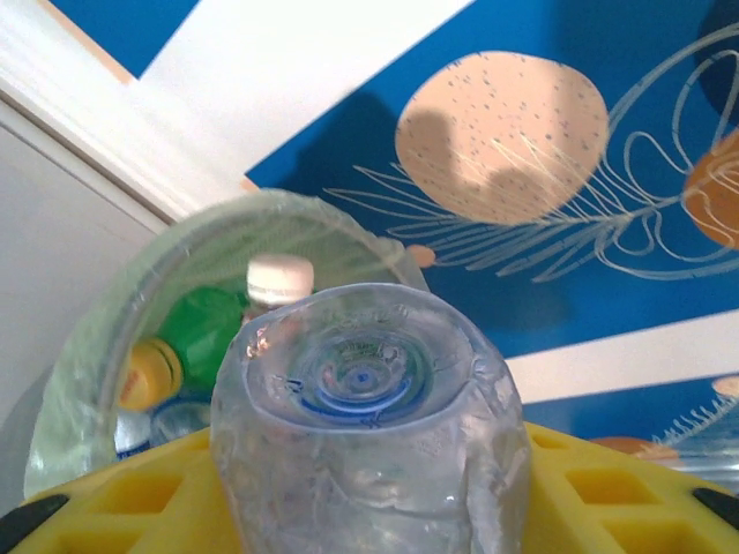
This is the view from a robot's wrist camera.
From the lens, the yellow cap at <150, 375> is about 20 centimeters away.
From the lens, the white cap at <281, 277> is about 22 centimeters away.
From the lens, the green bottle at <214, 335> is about 24 centimeters away.
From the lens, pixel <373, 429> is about 7 centimeters away.
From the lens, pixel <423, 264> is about 52 centimeters away.
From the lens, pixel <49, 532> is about 6 centimeters away.
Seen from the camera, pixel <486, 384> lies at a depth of 7 centimeters.
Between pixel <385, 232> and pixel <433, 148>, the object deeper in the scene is pixel <385, 232>.
